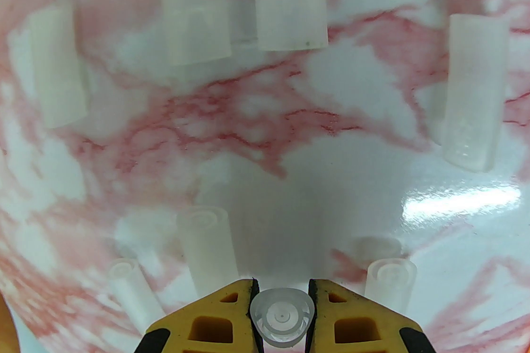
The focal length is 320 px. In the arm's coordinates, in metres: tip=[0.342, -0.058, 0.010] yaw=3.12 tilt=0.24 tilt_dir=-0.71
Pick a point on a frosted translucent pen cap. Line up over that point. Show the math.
Frosted translucent pen cap: pixel (281, 312)
Going straight down, the gripper lands at: (269, 270)
Gap right in the picture ~ 0.008 m
Gap up in the picture ~ 0.010 m (measured parallel to the ground, though from here the point appears below the landing spot)
Picture right, in the arm's axes = (cos(yaw), sin(yaw)) = (cos(3.12), sin(3.12)) = (-1.000, 0.022)
Picture up, in the arm's axes = (-sin(yaw), cos(yaw)) = (-0.022, -1.000)
Move = gap right * picture right + gap up * picture up = 0.008 * (-1.000, 0.022) + 0.010 * (-0.022, -1.000) = (-0.008, -0.010) m
Target = tip + move = (0.342, -0.058) + (-0.008, -0.010) = (0.334, -0.068) m
Length of the move = sqrt((-0.008)**2 + (-0.010)**2) = 0.013 m
Lined up already (within 0.02 m)? 0.013 < 0.02, so yes
